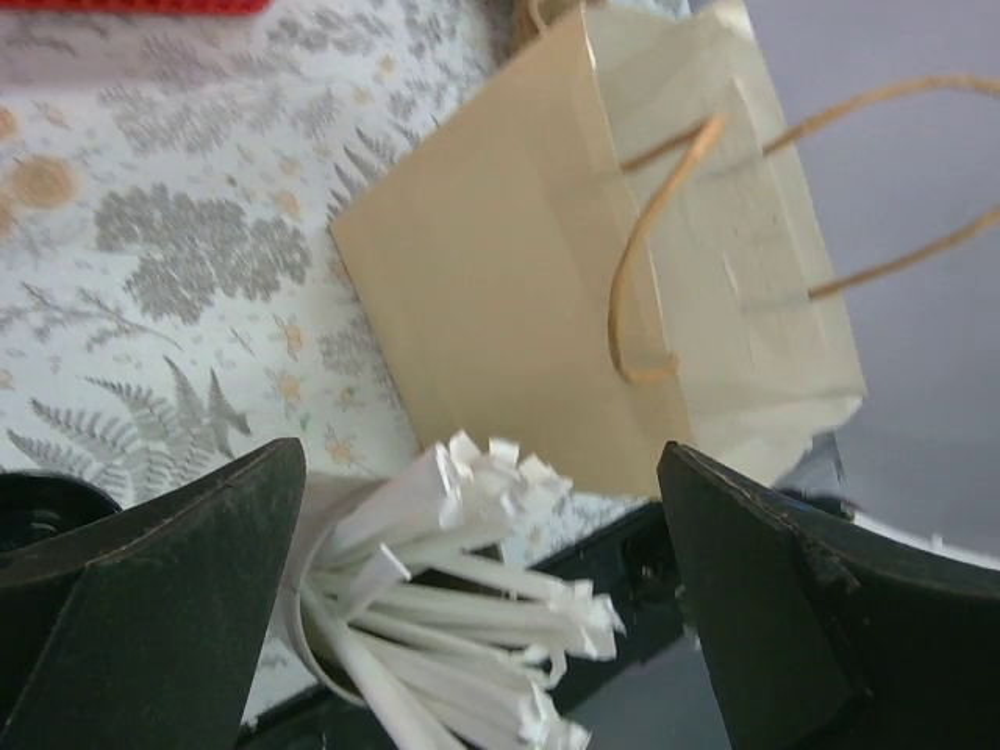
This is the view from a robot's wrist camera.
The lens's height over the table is 424 mm.
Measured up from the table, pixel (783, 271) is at 247 mm.
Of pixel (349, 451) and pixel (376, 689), pixel (349, 451) is lower.
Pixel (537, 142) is 229 mm above the table.
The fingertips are 296 mm off the table.
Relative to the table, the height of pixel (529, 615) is 190 mm.
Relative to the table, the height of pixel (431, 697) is 176 mm.
